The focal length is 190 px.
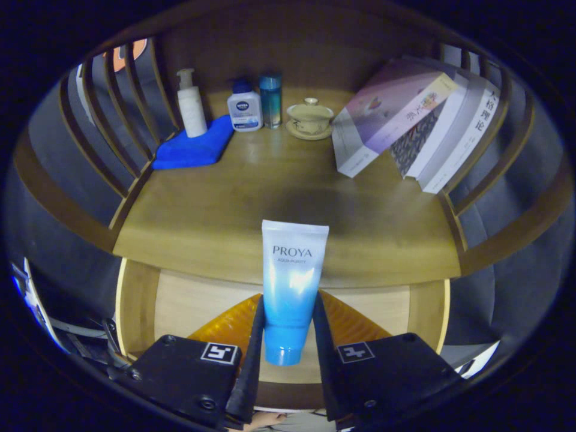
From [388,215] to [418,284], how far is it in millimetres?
172

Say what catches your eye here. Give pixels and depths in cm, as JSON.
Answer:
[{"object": "countertop", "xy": [287, 210], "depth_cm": 23.6}, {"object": "open drawer", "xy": [185, 300], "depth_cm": 27.7}]

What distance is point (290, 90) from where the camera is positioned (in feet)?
0.929

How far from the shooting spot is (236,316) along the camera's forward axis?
10.2 cm

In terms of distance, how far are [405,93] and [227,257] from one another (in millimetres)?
302

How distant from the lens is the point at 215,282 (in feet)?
0.976

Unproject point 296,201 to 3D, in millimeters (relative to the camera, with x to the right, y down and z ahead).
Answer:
(11, -21, 243)

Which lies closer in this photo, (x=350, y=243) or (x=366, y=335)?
(x=366, y=335)

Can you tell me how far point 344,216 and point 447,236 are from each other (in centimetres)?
17.1

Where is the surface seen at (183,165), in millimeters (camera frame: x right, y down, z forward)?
(-174, -96, 280)

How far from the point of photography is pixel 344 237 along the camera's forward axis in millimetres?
214

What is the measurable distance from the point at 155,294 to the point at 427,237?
468 mm

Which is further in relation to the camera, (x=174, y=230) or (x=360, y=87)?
(x=360, y=87)

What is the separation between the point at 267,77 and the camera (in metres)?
0.238

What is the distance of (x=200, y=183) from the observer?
263mm

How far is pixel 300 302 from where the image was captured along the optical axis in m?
0.118

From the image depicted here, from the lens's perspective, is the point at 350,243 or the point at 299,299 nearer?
the point at 299,299

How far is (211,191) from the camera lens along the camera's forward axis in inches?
9.98
